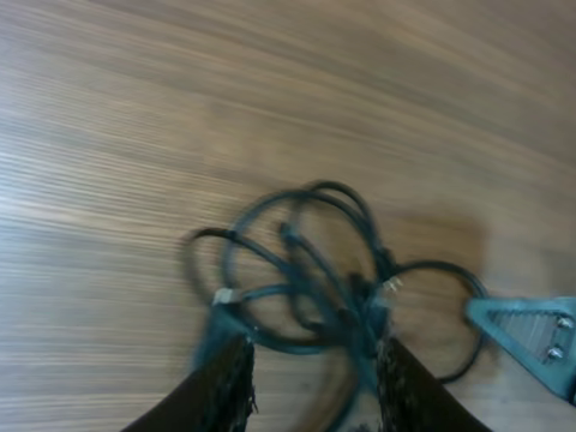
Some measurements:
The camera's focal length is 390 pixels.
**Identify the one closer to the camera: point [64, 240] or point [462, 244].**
It's point [64, 240].

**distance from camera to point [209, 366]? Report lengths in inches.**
Roughly 3.0 inches.

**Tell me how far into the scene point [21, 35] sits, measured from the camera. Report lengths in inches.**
Depth: 9.2 inches.

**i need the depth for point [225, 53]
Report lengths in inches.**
Its depth is about 10.7 inches.

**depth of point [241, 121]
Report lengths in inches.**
10.6 inches or so.

